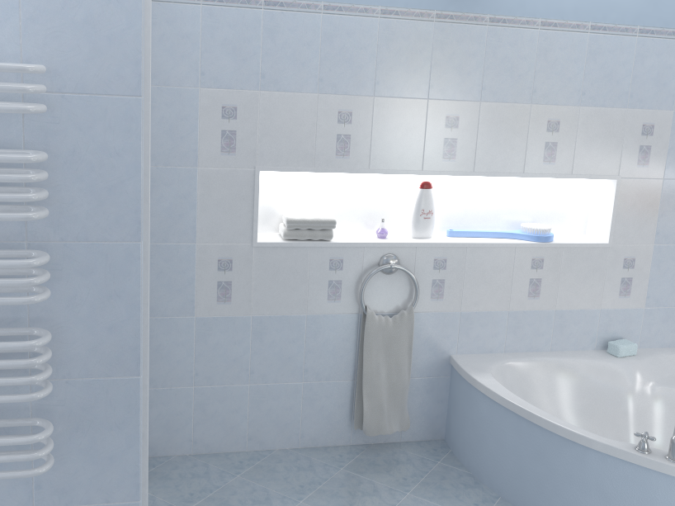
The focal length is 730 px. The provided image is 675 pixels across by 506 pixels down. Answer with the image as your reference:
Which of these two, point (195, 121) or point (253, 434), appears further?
point (253, 434)

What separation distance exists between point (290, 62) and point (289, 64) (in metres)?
0.01

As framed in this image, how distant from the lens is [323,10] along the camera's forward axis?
3.06m

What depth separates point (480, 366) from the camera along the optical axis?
3484 millimetres

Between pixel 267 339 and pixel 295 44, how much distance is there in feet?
4.33

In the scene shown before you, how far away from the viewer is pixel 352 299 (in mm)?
3409

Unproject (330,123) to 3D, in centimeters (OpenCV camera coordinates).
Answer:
(-3, -57, 319)

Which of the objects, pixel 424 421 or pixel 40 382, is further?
pixel 424 421

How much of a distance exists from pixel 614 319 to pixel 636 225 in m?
0.49

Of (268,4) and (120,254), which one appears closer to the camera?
(120,254)

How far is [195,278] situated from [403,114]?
117 cm

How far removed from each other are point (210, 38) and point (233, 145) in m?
0.45

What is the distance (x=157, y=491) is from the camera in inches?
121

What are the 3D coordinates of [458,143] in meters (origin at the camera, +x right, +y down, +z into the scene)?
(0.55, -0.50, 3.35)

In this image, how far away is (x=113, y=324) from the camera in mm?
1717

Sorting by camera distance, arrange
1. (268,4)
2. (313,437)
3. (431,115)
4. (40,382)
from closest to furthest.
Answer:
1. (40,382)
2. (268,4)
3. (431,115)
4. (313,437)

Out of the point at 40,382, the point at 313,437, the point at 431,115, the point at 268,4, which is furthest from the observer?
the point at 313,437

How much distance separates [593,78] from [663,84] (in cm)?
37

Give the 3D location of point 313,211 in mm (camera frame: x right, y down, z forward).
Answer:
(-112, -196, 3462)

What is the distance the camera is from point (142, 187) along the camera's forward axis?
166cm

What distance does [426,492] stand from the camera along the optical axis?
127 inches

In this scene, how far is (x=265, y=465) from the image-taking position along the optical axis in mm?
3351

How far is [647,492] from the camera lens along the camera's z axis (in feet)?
9.01
